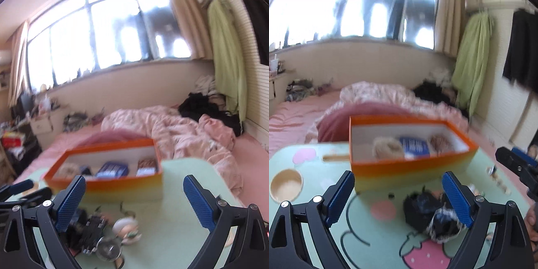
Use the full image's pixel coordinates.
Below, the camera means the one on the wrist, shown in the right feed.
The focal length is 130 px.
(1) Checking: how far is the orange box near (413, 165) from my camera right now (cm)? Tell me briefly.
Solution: Estimated at 17.3 centimeters.
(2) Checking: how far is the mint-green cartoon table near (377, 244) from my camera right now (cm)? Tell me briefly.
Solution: Estimated at 11.3 centimeters.
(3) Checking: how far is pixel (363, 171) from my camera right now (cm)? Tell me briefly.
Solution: Estimated at 15.0 centimeters.
